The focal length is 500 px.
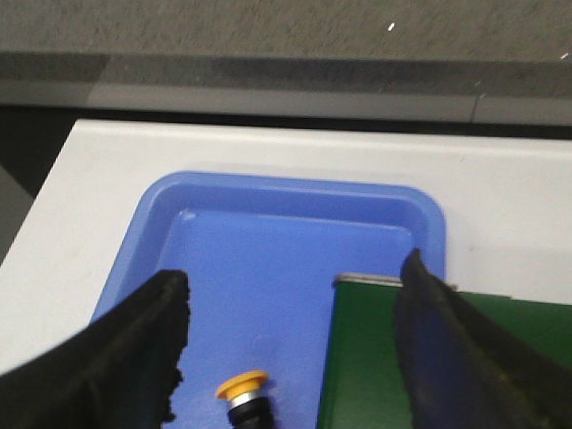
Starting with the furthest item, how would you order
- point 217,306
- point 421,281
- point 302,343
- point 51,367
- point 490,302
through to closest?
point 217,306 > point 302,343 > point 490,302 > point 421,281 > point 51,367

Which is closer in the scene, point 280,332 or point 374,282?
point 374,282

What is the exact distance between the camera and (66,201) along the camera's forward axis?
0.492 metres

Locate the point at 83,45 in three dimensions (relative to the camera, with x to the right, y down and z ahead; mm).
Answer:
(-188, -157, 463)

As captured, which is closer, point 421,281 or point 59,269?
point 421,281

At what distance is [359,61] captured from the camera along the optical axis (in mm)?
404

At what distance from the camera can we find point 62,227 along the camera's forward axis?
1.560ft

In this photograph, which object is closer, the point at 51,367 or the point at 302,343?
the point at 51,367

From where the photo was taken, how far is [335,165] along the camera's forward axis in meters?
0.465

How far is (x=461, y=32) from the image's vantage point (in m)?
0.400

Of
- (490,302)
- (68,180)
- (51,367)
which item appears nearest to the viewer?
(51,367)

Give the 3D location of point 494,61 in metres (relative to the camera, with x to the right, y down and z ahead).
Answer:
(0.162, -0.119, 0.380)

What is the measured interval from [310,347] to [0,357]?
0.250 metres

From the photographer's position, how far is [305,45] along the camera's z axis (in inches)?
16.51

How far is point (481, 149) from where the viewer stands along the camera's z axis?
45.1 cm

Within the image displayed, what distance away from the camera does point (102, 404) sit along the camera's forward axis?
7.5 cm

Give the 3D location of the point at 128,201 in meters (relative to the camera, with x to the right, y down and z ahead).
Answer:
(-0.150, -0.012, 0.480)

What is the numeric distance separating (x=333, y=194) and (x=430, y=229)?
8.2 cm

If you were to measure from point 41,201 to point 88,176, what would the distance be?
0.050 metres

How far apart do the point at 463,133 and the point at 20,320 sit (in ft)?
1.391

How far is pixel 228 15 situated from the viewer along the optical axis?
1.495 ft

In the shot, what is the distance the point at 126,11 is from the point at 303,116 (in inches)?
7.83

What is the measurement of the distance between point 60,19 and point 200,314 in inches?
12.72
